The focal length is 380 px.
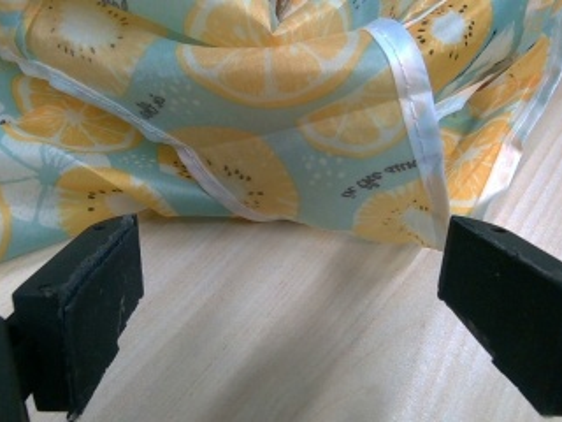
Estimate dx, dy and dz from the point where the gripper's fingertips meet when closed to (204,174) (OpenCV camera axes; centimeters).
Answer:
(-2.7, -1.9, 0.6)

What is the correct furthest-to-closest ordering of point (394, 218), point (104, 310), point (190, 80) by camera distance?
point (394, 218) > point (190, 80) > point (104, 310)

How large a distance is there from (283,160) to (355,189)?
22mm

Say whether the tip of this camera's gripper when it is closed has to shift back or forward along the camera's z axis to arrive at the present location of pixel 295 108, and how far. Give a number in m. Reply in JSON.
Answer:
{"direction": "back", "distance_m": 0.019}

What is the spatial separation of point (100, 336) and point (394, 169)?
7.9cm

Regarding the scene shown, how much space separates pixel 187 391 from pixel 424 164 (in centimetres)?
9.7

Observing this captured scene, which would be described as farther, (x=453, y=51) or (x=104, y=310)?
(x=453, y=51)

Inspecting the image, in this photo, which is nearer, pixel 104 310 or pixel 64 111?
pixel 104 310

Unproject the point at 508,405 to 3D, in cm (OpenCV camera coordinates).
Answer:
(7.4, 6.4, 12.9)

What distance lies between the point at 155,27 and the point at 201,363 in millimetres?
100

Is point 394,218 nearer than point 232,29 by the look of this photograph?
No

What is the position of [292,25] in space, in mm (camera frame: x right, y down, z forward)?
(3, -45, 92)

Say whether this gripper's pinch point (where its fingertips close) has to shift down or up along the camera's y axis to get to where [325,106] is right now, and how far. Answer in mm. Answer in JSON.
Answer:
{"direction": "up", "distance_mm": 33}

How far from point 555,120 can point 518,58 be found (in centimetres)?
3.8

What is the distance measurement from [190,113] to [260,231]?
0.056 m

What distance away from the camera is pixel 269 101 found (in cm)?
9.5

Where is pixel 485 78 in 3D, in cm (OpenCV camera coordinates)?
(9.3, -6.1, 17.9)

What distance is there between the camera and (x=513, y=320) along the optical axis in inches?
3.02

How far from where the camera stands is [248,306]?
132 mm

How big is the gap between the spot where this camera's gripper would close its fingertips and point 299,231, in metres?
0.033

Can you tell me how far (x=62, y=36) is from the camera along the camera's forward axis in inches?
4.02

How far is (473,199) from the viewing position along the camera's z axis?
144 millimetres

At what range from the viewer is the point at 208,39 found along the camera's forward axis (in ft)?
0.303

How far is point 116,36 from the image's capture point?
9.8cm

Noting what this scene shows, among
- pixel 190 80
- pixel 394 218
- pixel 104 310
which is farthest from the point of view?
pixel 394 218

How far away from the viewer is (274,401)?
12.0 cm

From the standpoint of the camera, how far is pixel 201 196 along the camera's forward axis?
12.4 centimetres
